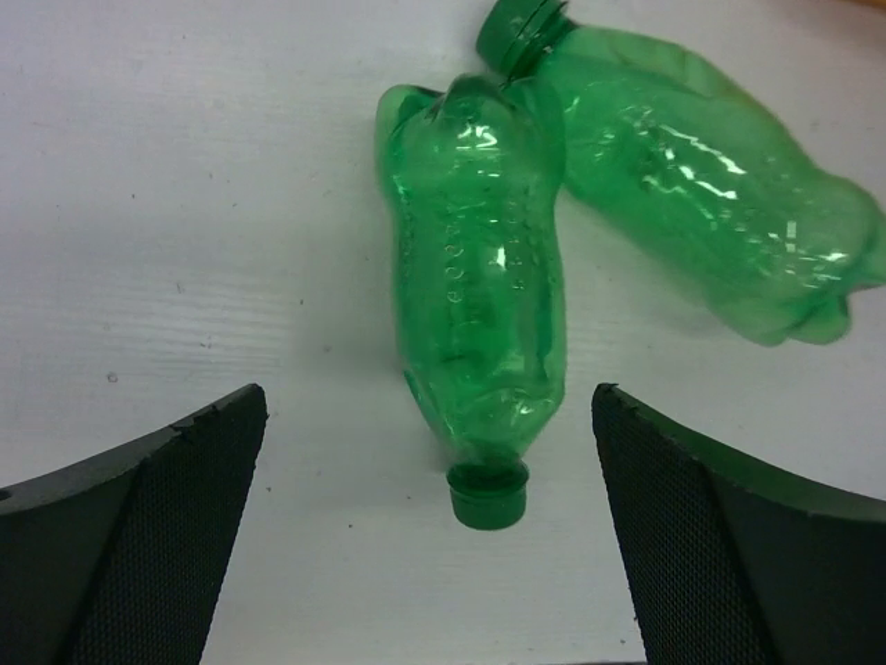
Would the cap at (487,495) make it through a 0.7 in-wide passage? Yes or no?
No.

the depth at the green bottle at (674,153)?
Roughly 7.0 in.

